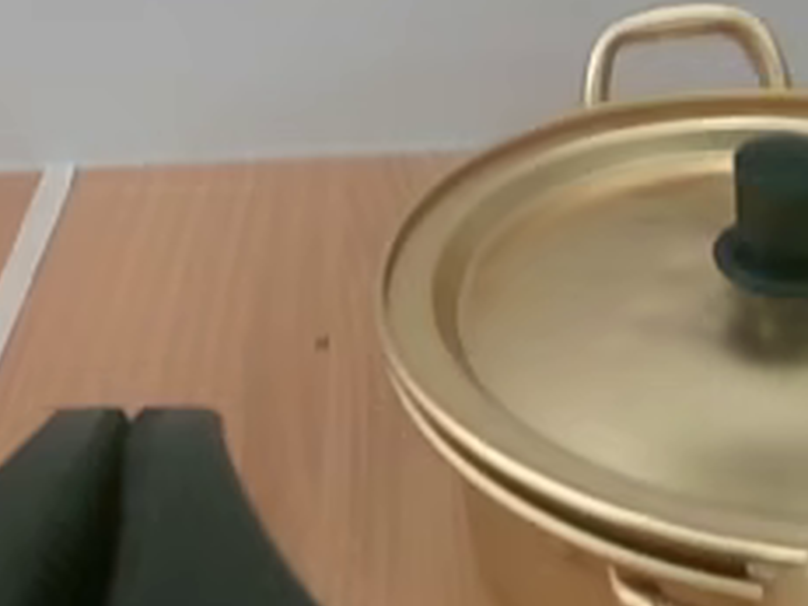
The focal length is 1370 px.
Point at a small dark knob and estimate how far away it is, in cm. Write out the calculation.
Location: (788, 250)
Endpoints: (785, 134), (785, 295)
Size in pixels = 295 - 134 = 161 px
Actual size ~ 3.2 cm
Depth = focal length * actual size / size in pixels = 1370 * 3.2 / 161 = 27.2 cm
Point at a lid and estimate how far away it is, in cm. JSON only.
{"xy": [764, 324], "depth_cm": 26.2}
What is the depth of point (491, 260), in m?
0.310
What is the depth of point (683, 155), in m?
0.341
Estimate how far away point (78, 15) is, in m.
0.489
